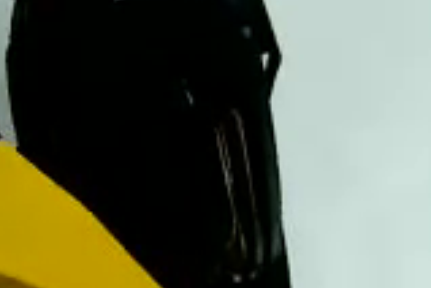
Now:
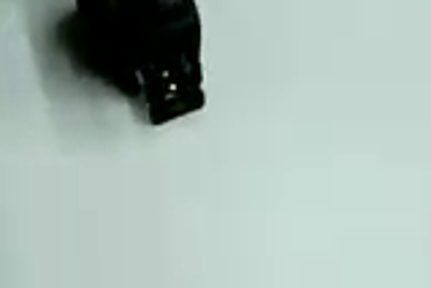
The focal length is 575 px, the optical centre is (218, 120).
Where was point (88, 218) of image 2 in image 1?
out of view
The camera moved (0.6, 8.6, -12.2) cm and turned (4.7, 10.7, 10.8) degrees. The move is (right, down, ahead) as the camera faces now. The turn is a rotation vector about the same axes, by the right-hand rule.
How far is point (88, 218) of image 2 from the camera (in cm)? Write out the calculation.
Match in image 1: out of view, so can't triangulate
Estimated depth ≈ 20.4 cm
